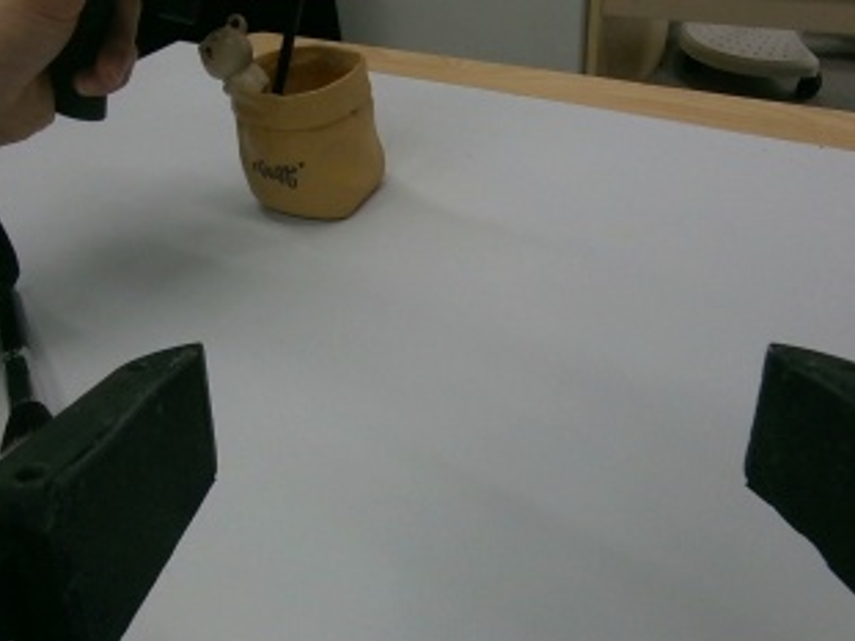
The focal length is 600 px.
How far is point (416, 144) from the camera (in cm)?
40.7
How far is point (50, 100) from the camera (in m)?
0.271
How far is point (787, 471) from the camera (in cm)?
8.9
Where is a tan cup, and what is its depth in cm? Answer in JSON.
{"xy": [306, 130], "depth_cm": 30.9}
